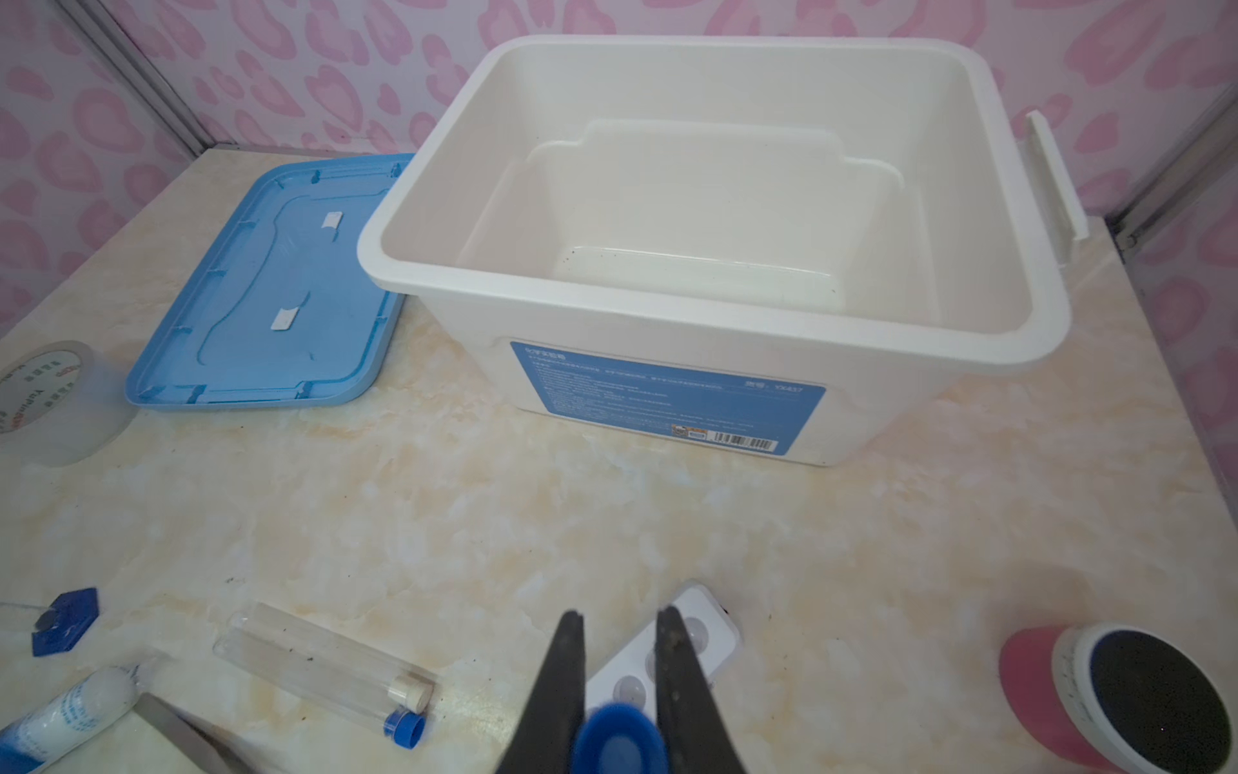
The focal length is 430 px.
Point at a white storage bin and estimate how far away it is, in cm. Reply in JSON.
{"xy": [724, 240], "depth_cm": 40.6}
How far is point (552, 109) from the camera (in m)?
0.352
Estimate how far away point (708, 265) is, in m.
0.425
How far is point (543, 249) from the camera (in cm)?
41.1
